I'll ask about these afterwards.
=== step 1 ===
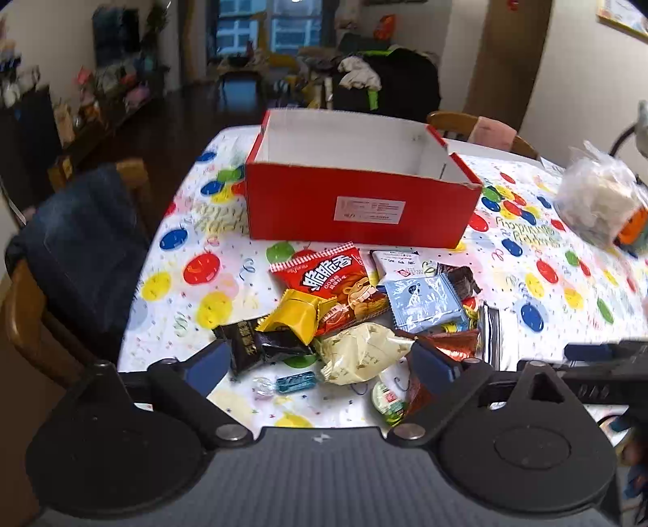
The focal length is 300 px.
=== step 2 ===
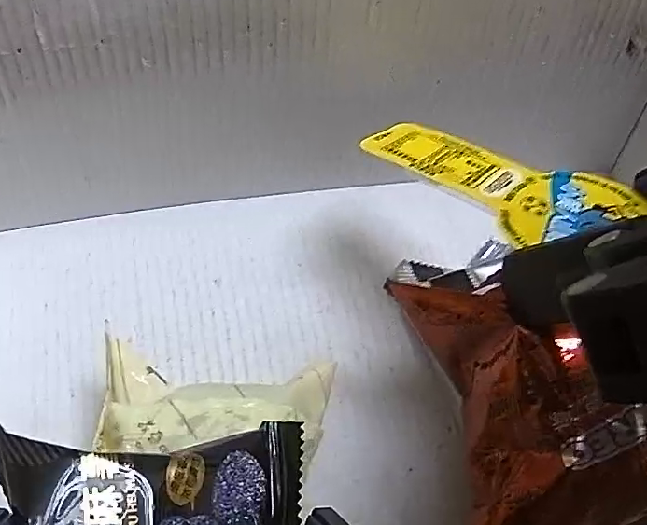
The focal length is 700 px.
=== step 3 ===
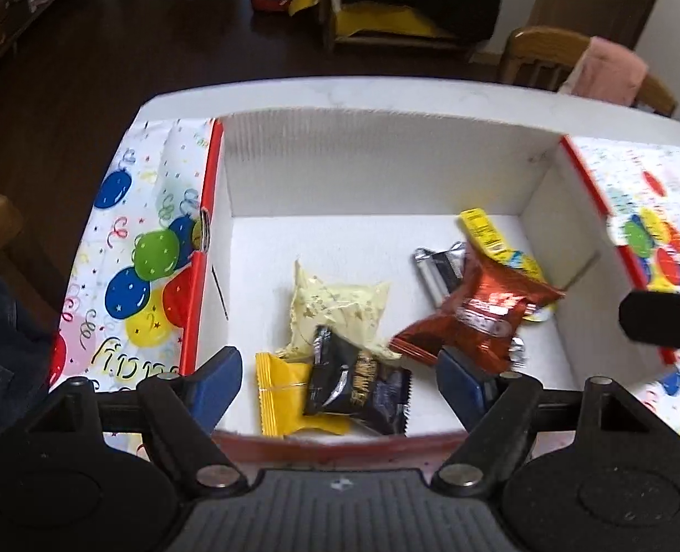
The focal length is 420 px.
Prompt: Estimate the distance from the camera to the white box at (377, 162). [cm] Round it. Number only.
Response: 32

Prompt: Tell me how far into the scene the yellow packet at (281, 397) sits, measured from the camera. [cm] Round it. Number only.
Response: 25

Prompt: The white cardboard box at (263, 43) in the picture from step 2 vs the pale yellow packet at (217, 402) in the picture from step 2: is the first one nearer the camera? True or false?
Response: false

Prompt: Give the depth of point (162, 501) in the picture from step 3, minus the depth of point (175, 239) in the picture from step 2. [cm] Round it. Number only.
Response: -21

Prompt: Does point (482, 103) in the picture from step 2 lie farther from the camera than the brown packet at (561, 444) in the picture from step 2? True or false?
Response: true

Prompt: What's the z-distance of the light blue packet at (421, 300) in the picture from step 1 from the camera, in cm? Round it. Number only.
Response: 29

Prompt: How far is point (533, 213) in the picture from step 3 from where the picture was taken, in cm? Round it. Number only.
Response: 36

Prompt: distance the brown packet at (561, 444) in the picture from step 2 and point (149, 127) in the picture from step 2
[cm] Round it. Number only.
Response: 16

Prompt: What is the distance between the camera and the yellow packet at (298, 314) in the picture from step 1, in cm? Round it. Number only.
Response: 25

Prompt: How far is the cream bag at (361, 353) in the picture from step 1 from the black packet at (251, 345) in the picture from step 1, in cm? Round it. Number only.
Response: 9

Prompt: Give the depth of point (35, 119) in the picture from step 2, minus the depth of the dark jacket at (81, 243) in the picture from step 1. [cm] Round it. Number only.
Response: -17

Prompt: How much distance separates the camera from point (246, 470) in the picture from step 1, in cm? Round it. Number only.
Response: 5

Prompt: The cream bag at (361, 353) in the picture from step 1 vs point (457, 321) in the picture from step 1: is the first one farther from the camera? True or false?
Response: false

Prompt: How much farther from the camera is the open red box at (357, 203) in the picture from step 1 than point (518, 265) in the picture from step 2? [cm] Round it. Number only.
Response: 17

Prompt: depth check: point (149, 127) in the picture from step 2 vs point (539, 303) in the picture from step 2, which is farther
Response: point (149, 127) in the picture from step 2

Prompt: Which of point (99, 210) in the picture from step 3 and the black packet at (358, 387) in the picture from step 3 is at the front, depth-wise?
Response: black packet at (358, 387) in the picture from step 3

